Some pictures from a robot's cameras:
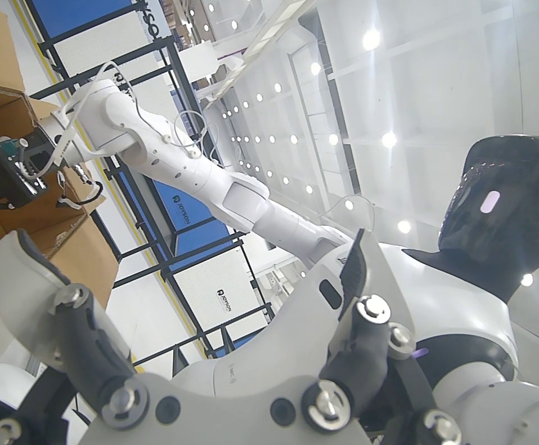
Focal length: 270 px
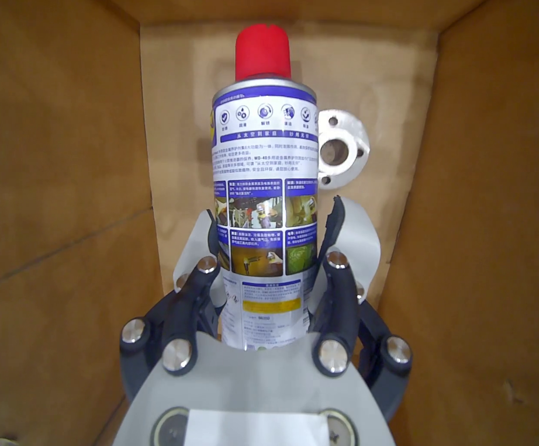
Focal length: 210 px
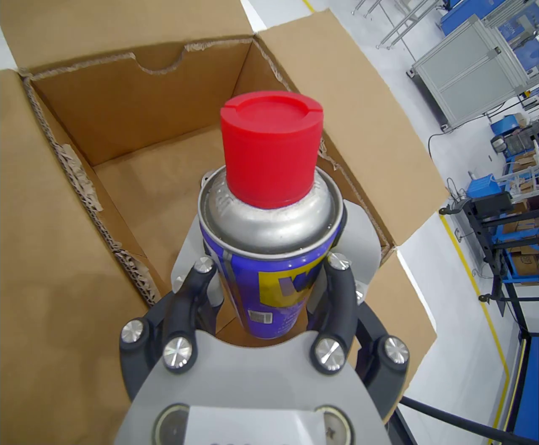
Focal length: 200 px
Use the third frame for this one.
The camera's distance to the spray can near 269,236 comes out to 7 centimeters.
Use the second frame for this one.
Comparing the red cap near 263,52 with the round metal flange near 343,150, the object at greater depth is the round metal flange.
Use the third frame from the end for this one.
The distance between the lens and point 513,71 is 470 centimeters.
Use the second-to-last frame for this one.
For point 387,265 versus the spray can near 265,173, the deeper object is point 387,265.
